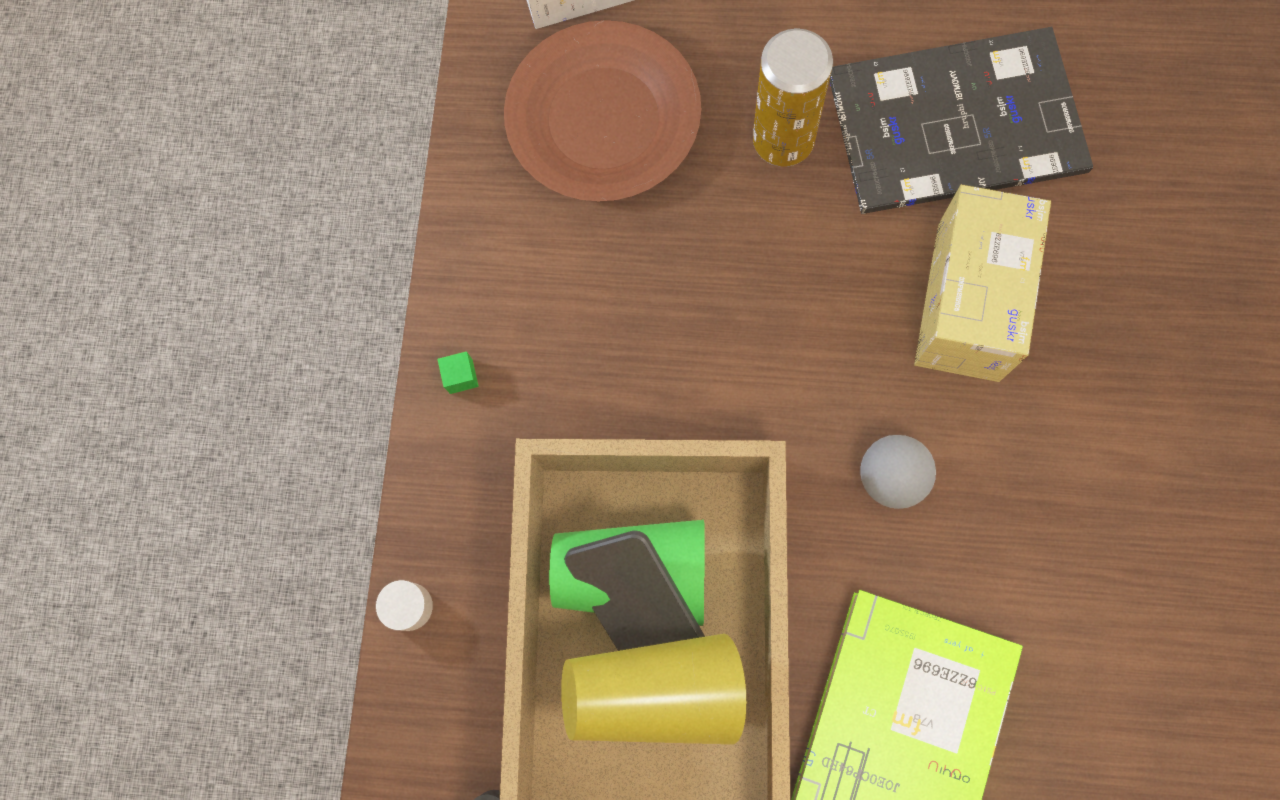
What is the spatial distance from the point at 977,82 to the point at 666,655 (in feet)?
1.820

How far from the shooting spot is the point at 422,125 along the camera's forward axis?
6.248ft

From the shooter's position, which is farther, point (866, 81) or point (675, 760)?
point (866, 81)

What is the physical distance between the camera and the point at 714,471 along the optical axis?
877mm

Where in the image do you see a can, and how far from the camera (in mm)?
(791, 96), 820 mm

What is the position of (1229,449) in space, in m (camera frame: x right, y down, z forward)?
(0.465, 0.039, 0.868)

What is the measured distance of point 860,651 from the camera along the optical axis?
2.682 feet

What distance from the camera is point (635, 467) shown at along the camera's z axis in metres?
0.866

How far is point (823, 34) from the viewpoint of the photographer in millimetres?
968

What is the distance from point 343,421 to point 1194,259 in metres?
1.298

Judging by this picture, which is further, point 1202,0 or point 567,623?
point 1202,0

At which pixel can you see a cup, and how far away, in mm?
(657, 694), 722 mm

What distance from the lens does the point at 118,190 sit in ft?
6.247

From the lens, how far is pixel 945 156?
924mm

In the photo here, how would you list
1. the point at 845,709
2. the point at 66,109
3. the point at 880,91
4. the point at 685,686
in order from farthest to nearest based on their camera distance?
the point at 66,109, the point at 880,91, the point at 845,709, the point at 685,686

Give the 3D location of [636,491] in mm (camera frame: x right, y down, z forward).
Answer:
(-3, 73, 880)

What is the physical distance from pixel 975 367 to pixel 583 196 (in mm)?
348

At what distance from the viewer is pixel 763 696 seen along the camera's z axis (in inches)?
33.05

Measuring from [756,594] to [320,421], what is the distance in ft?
3.683
